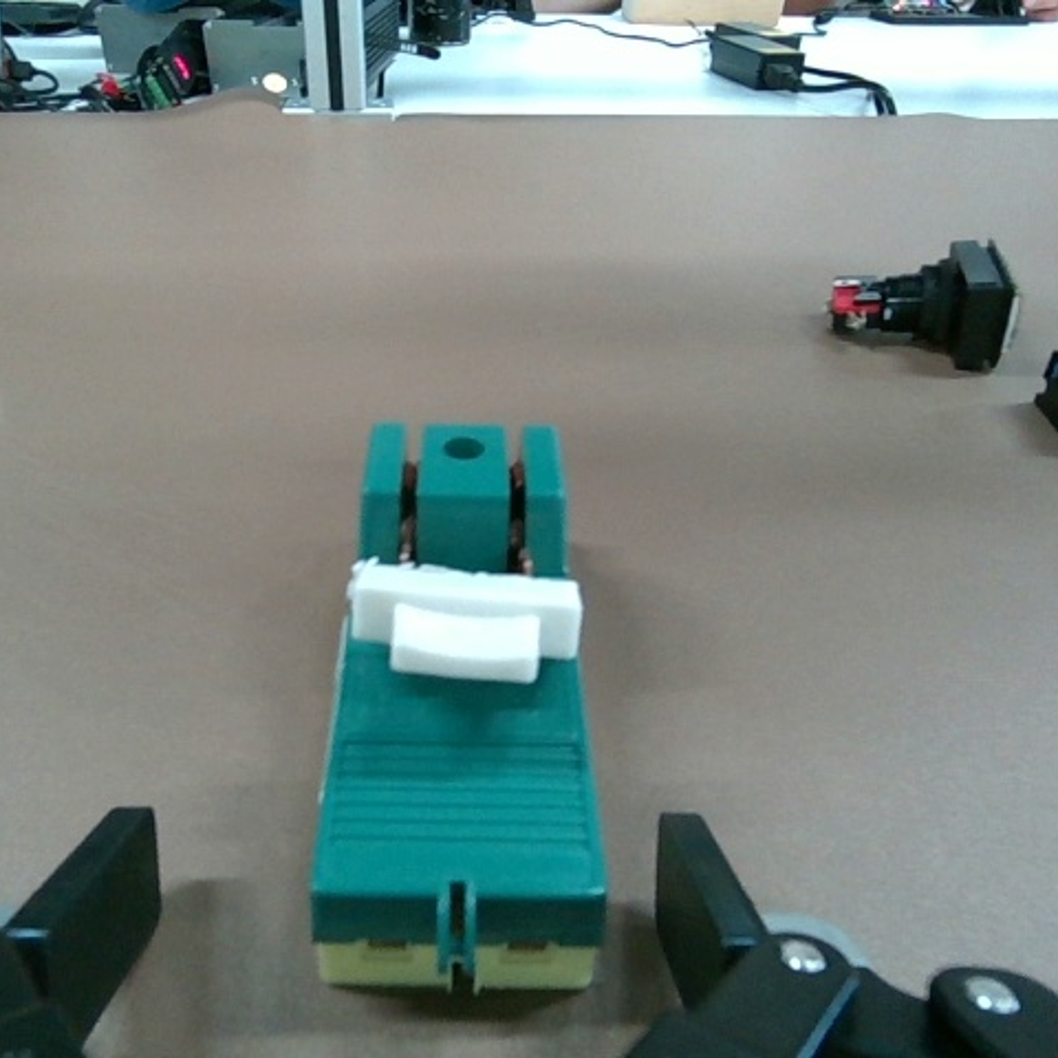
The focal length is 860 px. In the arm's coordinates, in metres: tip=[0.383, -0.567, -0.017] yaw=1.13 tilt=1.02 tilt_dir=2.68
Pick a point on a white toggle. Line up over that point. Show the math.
White toggle: pixel (468, 622)
Spot straight below the gripper: (407, 861)
Gap right in the image: about 0.010 m
Gap up in the image: about 0.009 m
Image right, in the arm's axes = (cos(yaw), sin(yaw)) = (cos(1.13), sin(1.13)) = (0.427, 0.904)
Image up, in the arm's axes = (-sin(yaw), cos(yaw)) = (-0.904, 0.427)
Move = gap right * image right + gap up * image up = 0.010 * (0.427, 0.904) + 0.009 * (-0.904, 0.427) = (-0.004, 0.013) m
New position = tip + move = (0.383, -0.567) + (-0.004, 0.013) = (0.379, -0.554) m
Distance to move = sqrt((-0.004)^2 + 0.013^2) = 0.014 m
Lined up already (within 0.02 m)? 0.014 < 0.02, so yes
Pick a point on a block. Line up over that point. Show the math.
Block: pixel (459, 761)
Spot straight below the gripper: (407, 861)
Gap right in the image: about 0.009 m
Gap up in the image: about -0.006 m, ignoring height (the point only appears above the landing spot because of the viewpoint)
Image right, in the arm's axes = (cos(yaw), sin(yaw)) = (cos(1.13), sin(1.13)) = (0.427, 0.904)
Image up, in the arm's axes = (-sin(yaw), cos(yaw)) = (-0.904, 0.427)
Move = gap right * image right + gap up * image up = 0.009 * (0.427, 0.904) + (-0.006) * (-0.904, 0.427) = (0.009, 0.006) m
New position = tip + move = (0.383, -0.567) + (0.009, 0.006) = (0.392, -0.561) m
Distance to move = sqrt(0.009^2 + 0.006^2) = 0.011 m
Lined up already (within 0.02 m)? 0.011 < 0.02, so yes
